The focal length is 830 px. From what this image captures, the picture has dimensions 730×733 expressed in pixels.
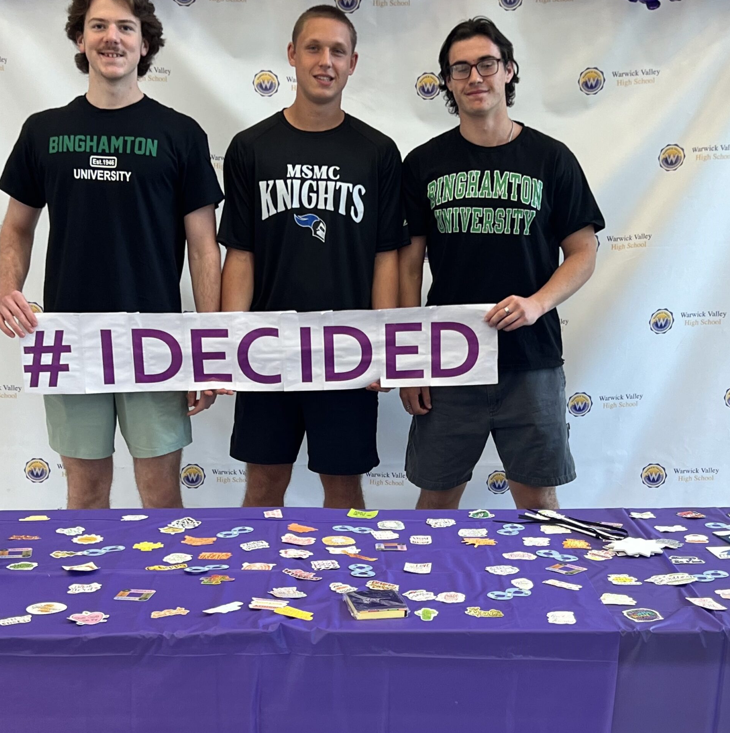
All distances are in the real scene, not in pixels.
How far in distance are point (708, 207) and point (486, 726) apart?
8.05ft

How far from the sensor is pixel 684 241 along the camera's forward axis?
10.3ft

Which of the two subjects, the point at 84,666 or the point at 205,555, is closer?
the point at 84,666

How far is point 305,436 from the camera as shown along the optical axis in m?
3.15

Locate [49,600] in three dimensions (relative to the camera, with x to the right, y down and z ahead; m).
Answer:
(-0.51, 0.38, 1.36)

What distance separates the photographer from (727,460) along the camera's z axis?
331 cm

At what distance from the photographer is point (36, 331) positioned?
7.81 ft

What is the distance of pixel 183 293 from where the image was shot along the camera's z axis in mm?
3211

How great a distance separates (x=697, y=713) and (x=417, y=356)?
1.35 m

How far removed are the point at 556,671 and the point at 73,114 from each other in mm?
1979

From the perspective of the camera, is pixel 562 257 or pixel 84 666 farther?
pixel 562 257

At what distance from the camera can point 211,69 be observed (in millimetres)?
3034

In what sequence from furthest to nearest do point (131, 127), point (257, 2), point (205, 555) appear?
point (257, 2), point (131, 127), point (205, 555)

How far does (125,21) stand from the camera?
7.70 feet

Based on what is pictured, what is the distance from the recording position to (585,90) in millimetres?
3068

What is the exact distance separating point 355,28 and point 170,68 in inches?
28.3

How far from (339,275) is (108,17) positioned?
0.99 meters

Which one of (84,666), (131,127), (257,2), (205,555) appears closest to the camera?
(84,666)

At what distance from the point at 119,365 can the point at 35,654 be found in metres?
1.28

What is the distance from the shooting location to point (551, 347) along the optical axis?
2492 mm

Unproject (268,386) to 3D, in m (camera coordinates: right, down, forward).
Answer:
(-0.28, 0.06, 2.43)

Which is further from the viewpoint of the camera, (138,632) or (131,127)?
(131,127)

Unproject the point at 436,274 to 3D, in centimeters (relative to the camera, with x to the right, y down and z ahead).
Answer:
(22, -28, 252)
